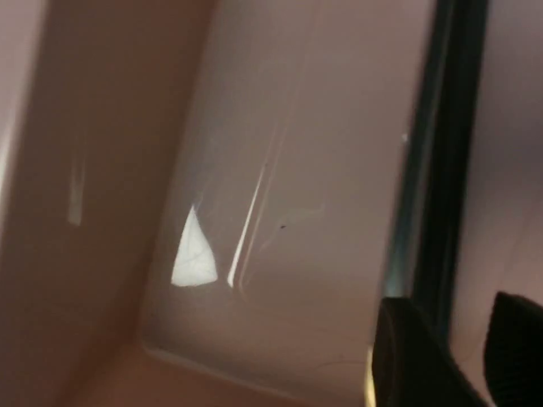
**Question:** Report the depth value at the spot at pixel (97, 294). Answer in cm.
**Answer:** about 17.5 cm

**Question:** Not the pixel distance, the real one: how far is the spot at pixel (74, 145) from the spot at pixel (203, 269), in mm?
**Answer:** about 97 mm

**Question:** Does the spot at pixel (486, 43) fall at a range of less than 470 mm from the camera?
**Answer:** yep

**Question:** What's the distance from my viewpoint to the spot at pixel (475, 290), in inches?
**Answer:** about 8.6 in

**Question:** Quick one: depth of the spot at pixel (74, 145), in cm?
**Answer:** about 13.4 cm

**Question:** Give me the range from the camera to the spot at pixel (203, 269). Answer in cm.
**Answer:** about 21.8 cm

